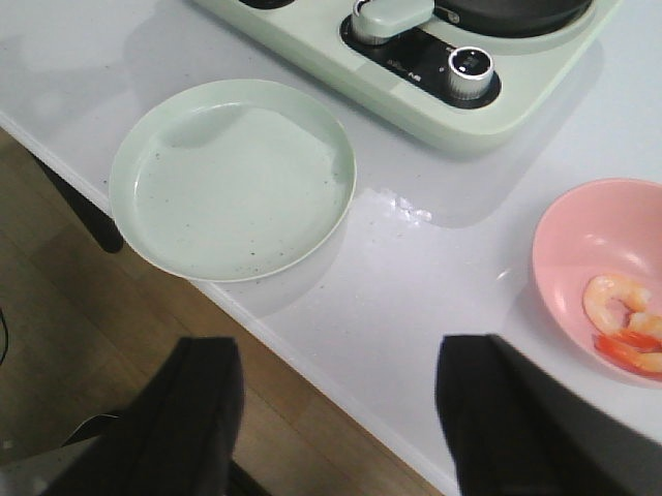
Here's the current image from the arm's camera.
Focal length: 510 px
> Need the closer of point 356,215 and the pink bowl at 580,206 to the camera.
pink bowl at 580,206
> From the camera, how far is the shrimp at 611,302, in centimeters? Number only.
35.0
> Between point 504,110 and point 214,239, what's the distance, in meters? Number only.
0.228
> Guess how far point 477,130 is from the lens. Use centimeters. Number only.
35.4
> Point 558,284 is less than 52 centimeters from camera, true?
Yes.
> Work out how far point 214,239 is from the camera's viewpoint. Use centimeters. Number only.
37.6
